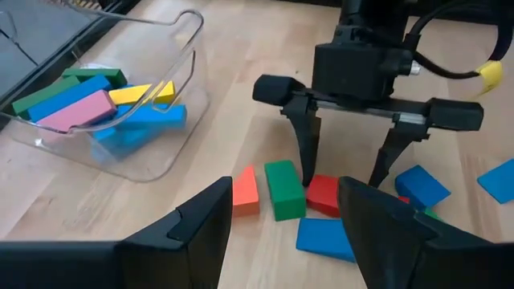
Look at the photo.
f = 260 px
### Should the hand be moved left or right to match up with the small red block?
Right.

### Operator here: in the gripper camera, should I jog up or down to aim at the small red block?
Down.

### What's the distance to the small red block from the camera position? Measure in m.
About 0.237 m.

